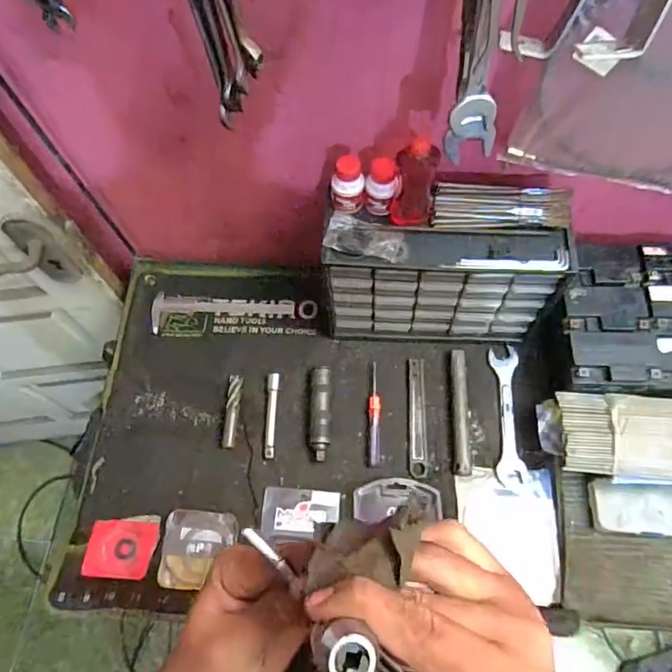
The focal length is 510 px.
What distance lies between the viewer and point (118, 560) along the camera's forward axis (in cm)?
66.4

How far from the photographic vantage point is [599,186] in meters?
0.74

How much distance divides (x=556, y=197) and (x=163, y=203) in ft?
1.89

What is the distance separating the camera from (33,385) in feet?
3.91

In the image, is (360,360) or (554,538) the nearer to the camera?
(554,538)

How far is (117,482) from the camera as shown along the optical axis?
2.327ft

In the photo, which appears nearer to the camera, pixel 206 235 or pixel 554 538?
pixel 554 538

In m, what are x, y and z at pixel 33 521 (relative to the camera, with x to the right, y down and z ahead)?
(-0.820, 0.503, 1.393)

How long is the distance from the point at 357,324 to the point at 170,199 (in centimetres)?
36.3

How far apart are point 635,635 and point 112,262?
1450 mm

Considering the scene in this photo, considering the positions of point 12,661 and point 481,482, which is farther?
point 12,661

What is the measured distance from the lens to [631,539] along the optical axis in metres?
0.65

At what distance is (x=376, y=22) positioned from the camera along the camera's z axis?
49.7 centimetres

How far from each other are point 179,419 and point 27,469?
94.1 cm

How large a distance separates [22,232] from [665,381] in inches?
34.34

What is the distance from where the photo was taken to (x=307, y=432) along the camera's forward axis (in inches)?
28.46

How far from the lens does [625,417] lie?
0.65 m

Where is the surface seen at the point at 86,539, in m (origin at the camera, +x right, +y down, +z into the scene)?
(-0.329, 0.269, 0.677)

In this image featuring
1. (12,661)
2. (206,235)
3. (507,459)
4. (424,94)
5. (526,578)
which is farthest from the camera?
(12,661)

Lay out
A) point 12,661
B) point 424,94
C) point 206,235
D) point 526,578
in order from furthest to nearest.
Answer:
point 12,661 → point 206,235 → point 526,578 → point 424,94

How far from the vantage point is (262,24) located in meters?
0.49

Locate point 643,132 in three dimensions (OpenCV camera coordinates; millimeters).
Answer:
(294, -195, 490)

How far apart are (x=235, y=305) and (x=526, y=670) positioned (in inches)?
26.84
